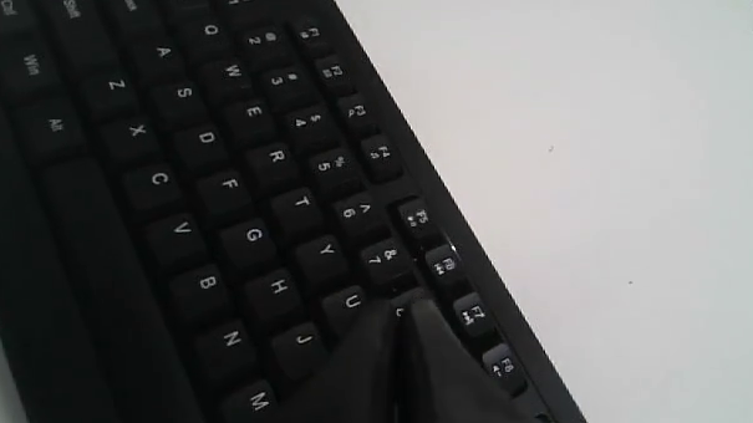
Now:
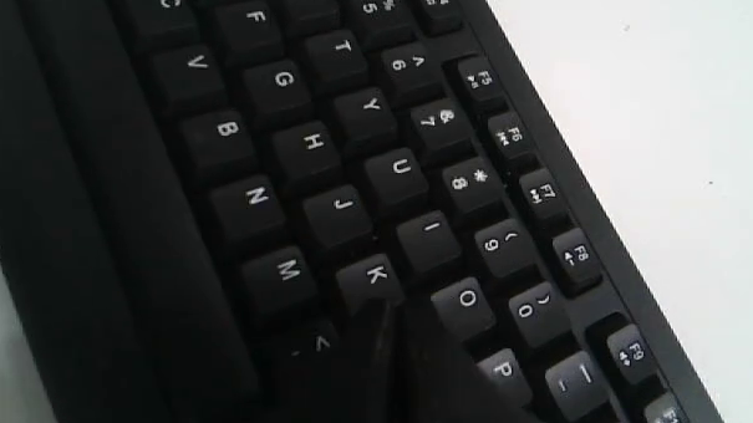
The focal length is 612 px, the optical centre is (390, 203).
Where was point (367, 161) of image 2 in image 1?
[324, 299]
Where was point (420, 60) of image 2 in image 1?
[366, 207]
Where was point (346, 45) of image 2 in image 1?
[305, 200]
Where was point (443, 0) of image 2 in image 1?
[385, 153]
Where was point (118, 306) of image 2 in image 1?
out of view
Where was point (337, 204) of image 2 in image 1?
[299, 340]
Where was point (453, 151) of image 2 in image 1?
[397, 283]
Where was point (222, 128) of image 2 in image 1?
[203, 283]
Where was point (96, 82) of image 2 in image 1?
[100, 254]
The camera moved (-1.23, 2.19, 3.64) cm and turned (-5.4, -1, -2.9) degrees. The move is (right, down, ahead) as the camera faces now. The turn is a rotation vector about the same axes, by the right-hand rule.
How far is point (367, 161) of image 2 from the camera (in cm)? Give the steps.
Same point in image 1: (324, 299)
Lens distortion: small
With the camera's turn undone = (324, 299) rotated by (5.4, 1, 2.9) degrees = (332, 237)
Disparity in y = 237 - 161 = 76 px
Pixels from centre = 237 - 203 = 34 px
Depth = (focal length * move down - pixels from centre * move ahead) / disparity = (612 * 2.19 - 34 * 3.64) / 76 = (1340.28 - 123.76) / 76 = 1216.52 / 76 = 16.0 cm
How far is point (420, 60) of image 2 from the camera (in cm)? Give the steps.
Same point in image 1: (366, 207)
Lens distortion: small
With the camera's turn undone = (366, 207) rotated by (5.4, 1, 2.9) degrees = (378, 148)
Disparity in y = 148 - 60 = 88 px
Pixels from centre = 148 - 203 = -55 px
Depth = (focal length * move down - pixels from centre * move ahead) / disparity = (612 * 2.19 - (-55) * 3.64) / 88 = (1340.28 - (-200.2)) / 88 = 1540.48 / 88 = 17.5 cm
